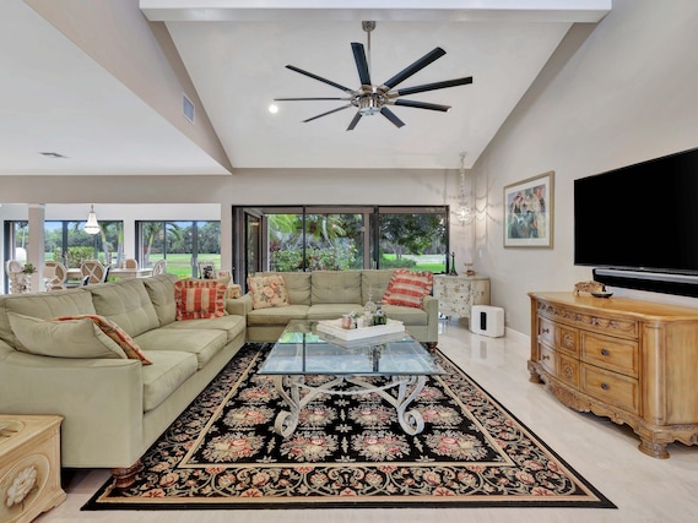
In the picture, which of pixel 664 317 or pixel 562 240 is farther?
pixel 562 240

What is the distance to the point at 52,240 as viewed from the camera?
8.77m

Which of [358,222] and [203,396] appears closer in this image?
[203,396]

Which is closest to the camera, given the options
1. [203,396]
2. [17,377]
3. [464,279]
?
[17,377]

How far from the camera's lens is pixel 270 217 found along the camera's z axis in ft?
21.0

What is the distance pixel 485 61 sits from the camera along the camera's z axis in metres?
4.02

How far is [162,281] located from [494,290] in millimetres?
4437

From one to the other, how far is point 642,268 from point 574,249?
2.55ft

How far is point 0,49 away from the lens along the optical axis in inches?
88.1

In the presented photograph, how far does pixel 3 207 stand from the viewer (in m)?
8.09

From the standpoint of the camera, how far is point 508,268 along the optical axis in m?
5.02

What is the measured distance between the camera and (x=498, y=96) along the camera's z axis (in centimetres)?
452

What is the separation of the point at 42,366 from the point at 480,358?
12.5ft

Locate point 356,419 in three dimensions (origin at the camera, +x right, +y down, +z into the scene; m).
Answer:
(0.05, 1.11, 2.52)

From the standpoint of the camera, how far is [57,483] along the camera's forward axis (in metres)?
1.64

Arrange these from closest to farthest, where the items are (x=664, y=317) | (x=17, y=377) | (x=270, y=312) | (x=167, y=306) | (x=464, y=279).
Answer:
(x=17, y=377) → (x=664, y=317) → (x=167, y=306) → (x=270, y=312) → (x=464, y=279)

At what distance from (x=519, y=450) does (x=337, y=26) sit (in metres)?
3.80

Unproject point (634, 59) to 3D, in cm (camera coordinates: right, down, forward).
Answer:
(233, -166, 306)

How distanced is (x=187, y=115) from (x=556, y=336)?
430 cm

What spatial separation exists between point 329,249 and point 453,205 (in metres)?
2.29

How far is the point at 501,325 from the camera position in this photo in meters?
4.95

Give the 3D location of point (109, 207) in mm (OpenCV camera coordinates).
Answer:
(-6021, -1355, 8717)
